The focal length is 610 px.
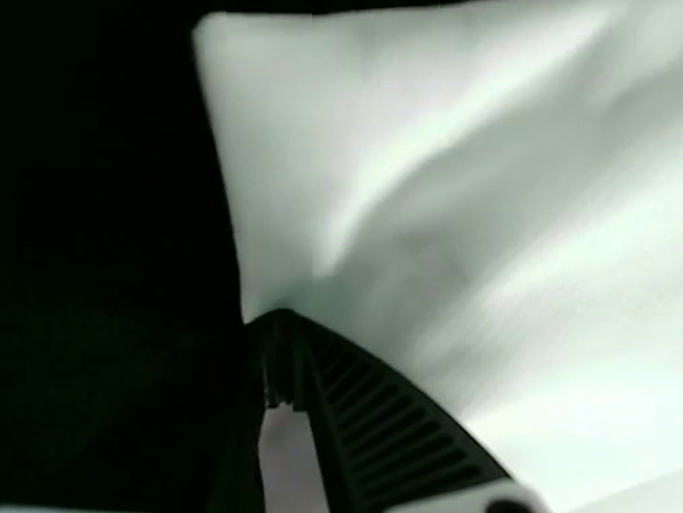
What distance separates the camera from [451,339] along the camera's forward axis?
159 millimetres

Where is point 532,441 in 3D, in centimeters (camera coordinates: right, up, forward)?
(5.4, -5.2, 17.3)

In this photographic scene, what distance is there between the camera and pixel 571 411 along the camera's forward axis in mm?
174

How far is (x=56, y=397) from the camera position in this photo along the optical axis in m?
0.142

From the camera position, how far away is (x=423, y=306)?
0.157m

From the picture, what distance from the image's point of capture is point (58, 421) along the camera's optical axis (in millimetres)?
145

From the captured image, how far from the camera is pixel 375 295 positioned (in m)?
0.156

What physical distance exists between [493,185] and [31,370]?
0.382 feet

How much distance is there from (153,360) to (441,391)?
0.241 ft

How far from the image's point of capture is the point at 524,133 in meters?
0.147

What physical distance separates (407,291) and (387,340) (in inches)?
0.55

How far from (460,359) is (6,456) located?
114mm

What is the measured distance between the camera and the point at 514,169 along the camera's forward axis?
0.149 metres

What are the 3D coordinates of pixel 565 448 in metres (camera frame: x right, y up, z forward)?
(0.064, -0.055, 0.177)
